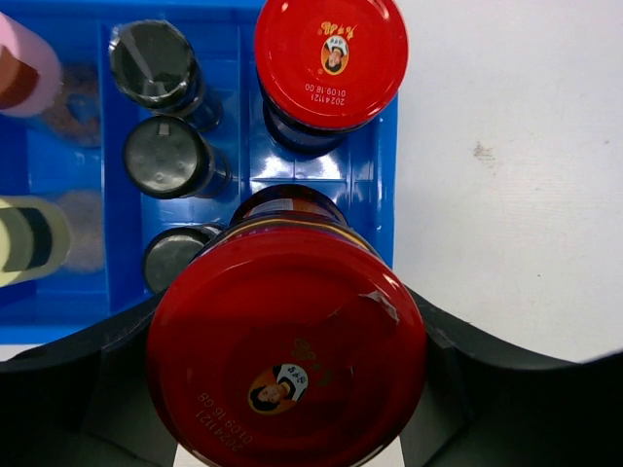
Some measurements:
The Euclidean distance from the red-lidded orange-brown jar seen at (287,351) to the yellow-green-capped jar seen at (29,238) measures 6.5 inches.
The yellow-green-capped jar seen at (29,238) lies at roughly 7.2 inches from the camera.
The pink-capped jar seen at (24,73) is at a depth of 7.1 inches.
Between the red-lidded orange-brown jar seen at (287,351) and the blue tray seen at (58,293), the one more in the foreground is the red-lidded orange-brown jar.
